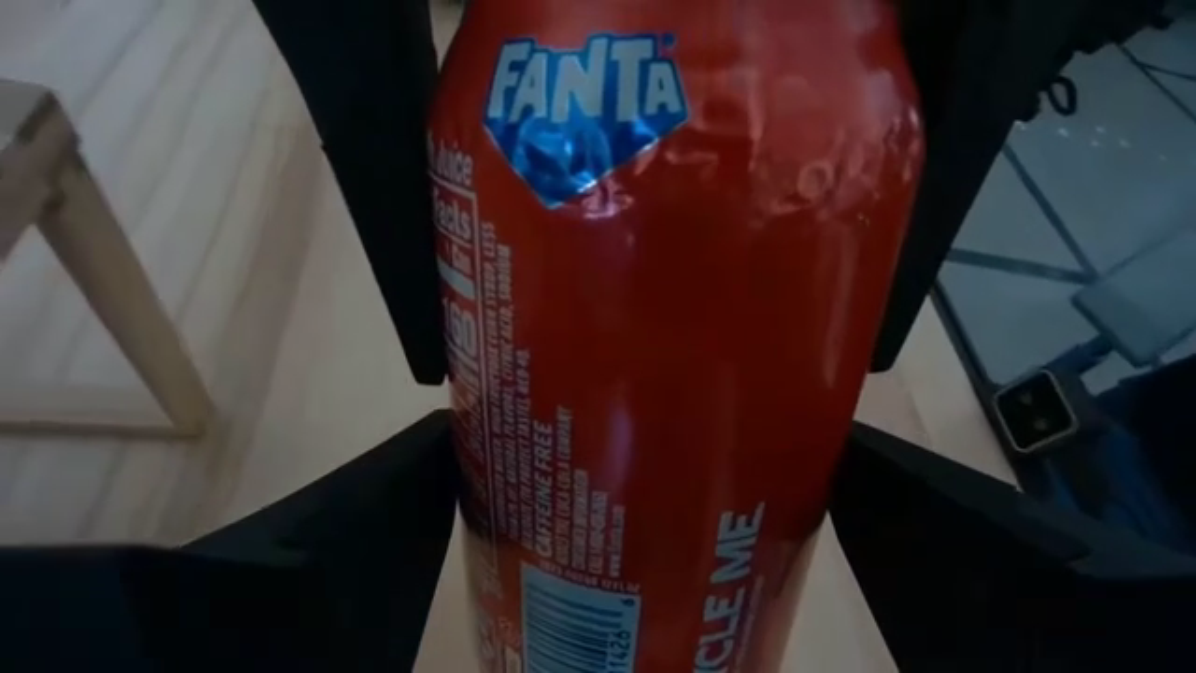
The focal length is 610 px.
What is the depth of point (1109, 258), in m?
2.305
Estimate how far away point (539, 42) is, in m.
0.062
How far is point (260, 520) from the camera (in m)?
0.065
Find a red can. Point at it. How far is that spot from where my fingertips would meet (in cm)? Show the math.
Where the fingertips would meet: at (658, 448), depth ~ 11.0 cm
Red can: at (675, 141), depth ~ 6.2 cm
Ahead = object depth - fingertip depth = 6.2 - 11.0 = -4.8 cm
Right of the fingertips ~ -0.3 cm
Down from the fingertips ~ -4.0 cm
Straight-line distance = sqrt(ahead**2 + right**2 + down**2) = sqrt((-4.8)**2 + (-0.3)**2 + (-4.0)**2) = 6.3 cm
